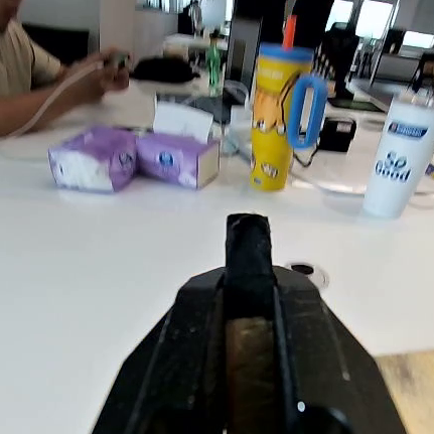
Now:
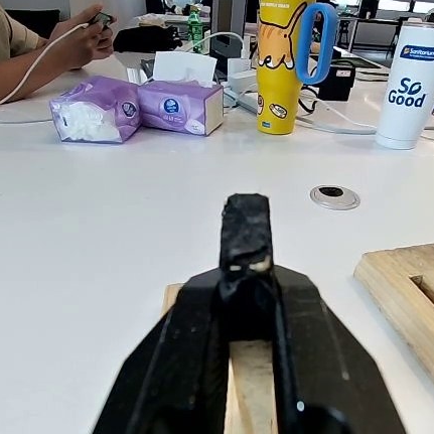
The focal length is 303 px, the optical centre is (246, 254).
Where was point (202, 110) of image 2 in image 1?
[195, 165]
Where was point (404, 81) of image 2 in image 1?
[390, 155]
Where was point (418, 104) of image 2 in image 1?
[403, 178]
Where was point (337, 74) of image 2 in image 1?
[338, 128]
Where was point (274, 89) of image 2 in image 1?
[266, 150]
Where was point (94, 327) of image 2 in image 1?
[30, 421]
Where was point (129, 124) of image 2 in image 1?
[124, 174]
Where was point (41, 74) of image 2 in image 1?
[54, 110]
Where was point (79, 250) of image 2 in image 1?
[39, 323]
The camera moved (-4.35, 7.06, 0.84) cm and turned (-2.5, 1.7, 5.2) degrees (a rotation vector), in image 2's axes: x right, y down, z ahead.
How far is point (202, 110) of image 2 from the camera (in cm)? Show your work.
In image 1: (195, 165)
Lens distortion: small
Corrected for the turn = (195, 165) rotated by (2.5, -1.7, -5.2) degrees = (176, 155)
Parallax in y = 155 - 110 = 45 px
Pixels from centre = 155 - 254 = -99 px
Depth = (focal length * move down - pixels from centre * move ahead) / parallax = (303 * 7.06 - (-99) * 0.84) / 45 = (2139.18 - (-83.16)) / 45 = 2222.34 / 45 = 49.4 cm
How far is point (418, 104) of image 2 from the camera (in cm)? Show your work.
In image 1: (403, 178)
Lens distortion: small
Corrected for the turn = (403, 178) rotated by (2.5, -1.7, -5.2) degrees = (386, 151)
Parallax in y = 151 - 104 = 47 px
Pixels from centre = 151 - 254 = -103 px
Depth = (focal length * move down - pixels from centre * move ahead) / parallax = (303 * 7.06 - (-103) * 0.84) / 47 = (2139.18 - (-86.52)) / 47 = 2225.7 / 47 = 47.4 cm
